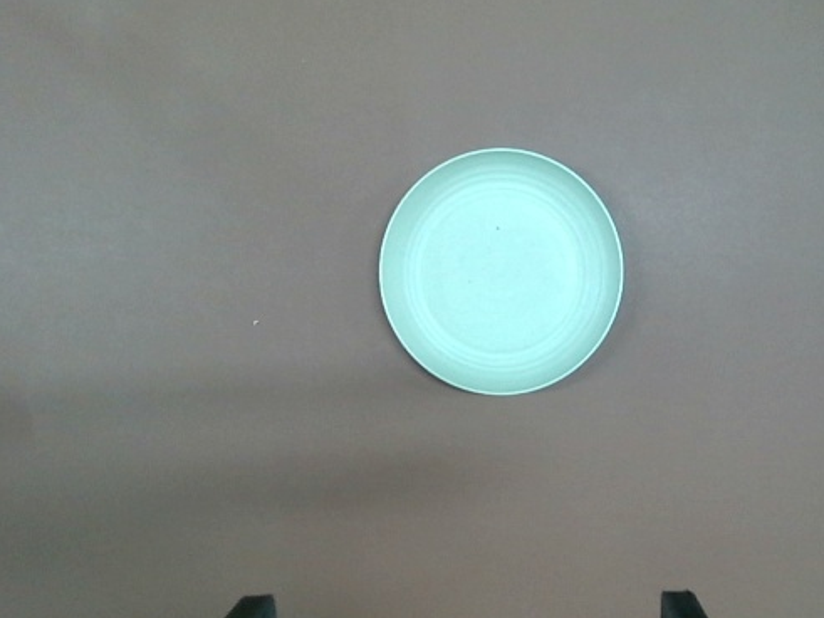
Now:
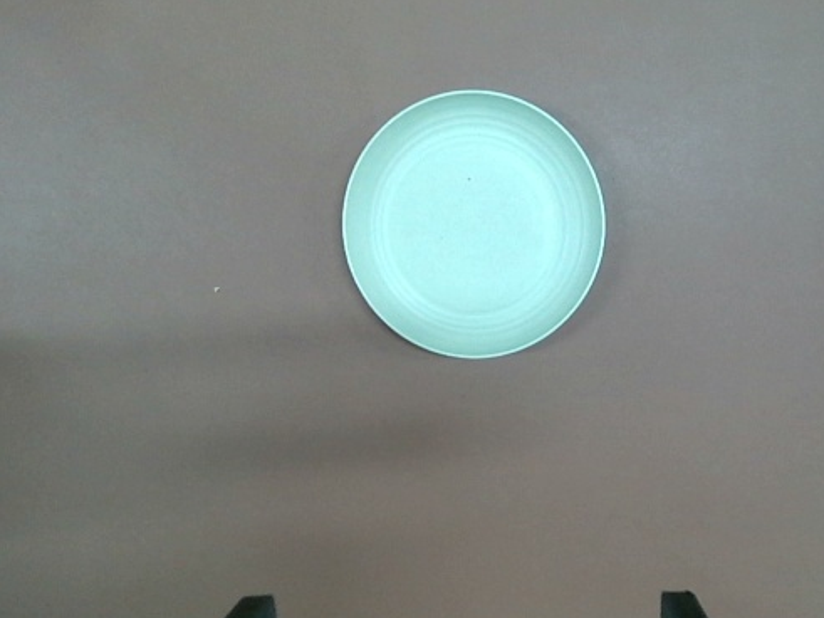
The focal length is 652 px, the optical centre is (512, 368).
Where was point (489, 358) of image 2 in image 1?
[510, 396]
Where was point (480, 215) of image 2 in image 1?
[507, 262]
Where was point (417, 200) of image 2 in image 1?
[448, 246]
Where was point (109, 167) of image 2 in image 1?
[165, 206]
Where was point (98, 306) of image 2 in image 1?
[142, 335]
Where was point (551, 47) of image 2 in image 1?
[577, 113]
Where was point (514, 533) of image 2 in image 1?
[527, 566]
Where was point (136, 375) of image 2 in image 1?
[173, 401]
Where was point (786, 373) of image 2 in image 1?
[790, 418]
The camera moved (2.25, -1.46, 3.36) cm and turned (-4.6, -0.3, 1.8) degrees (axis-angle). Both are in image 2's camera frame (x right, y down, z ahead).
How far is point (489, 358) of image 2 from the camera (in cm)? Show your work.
Match in image 1: (510, 396)
Lens distortion: small
Corrected for the turn = (510, 396) rotated by (4.6, 0.3, -1.8) degrees = (513, 344)
Parallax in x = 513 − 489 = 24 px
Pixels from centre = 513 − 512 = 1 px
Depth = (focal length × move right − pixels from centre × move ahead) ÷ parallax = (652 × 2.25 − 1 × 3.36) ÷ 24 = (1467 − 3.36) ÷ 24 = 1463.64 ÷ 24 = 61.0 cm
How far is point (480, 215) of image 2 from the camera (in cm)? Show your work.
Match in image 1: (507, 262)
Lens distortion: small
Corrected for the turn = (507, 262) rotated by (4.6, 0.3, -1.8) degrees = (506, 208)
Parallax in x = 506 − 480 = 26 px
Pixels from centre = 506 − 512 = -6 px
Depth = (focal length × move right − pixels from centre × move ahead) ÷ parallax = (652 × 2.25 − (-6) × 3.36) ÷ 26 = (1467 − (-20.16)) ÷ 26 = 1487.16 ÷ 26 = 57.2 cm
